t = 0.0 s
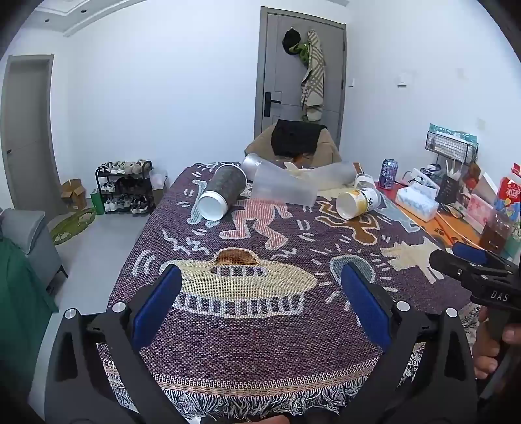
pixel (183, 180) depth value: 57.6 centimetres
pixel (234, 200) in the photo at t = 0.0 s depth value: 46.1 centimetres
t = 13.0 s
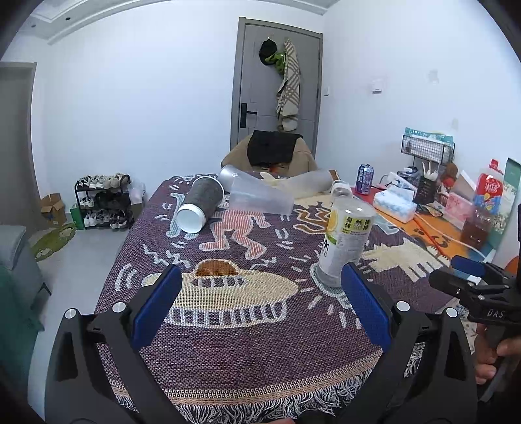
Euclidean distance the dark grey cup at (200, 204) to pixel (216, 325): 25.7 centimetres
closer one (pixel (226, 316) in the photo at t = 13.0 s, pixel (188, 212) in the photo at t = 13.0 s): pixel (226, 316) in the photo at t = 13.0 s
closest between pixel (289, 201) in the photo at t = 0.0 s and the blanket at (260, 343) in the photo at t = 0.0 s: the blanket at (260, 343) in the photo at t = 0.0 s
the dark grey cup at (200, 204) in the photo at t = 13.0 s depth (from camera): 40.9 centimetres
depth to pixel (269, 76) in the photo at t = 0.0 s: 157.4 centimetres
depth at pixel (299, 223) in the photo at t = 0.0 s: 42.8 centimetres
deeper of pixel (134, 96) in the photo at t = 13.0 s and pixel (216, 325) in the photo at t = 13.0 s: pixel (134, 96) in the photo at t = 13.0 s
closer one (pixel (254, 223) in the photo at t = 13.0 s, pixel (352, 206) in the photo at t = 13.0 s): pixel (352, 206) in the photo at t = 13.0 s
